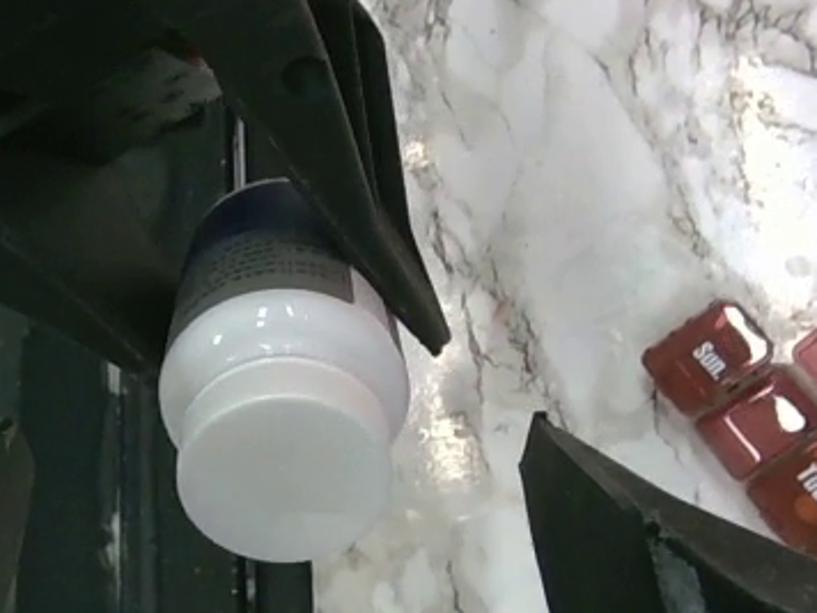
point-to-point distance the white bottle near x=283, y=393–the cap near x=283, y=439 (cm) = 0.9
true width of the cap near x=283, y=439 (cm) = 3.8
the white bottle depth estimate (cm) = 15.2
